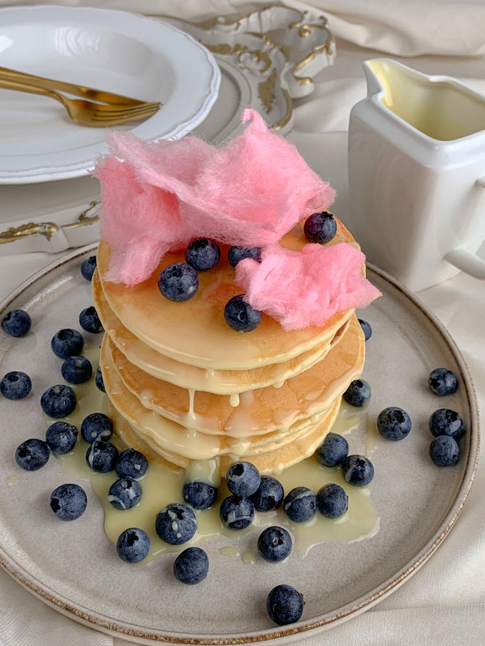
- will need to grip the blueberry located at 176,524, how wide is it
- about 0.016 m
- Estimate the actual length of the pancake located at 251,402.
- about 0.102 m
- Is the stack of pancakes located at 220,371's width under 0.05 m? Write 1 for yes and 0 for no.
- 0
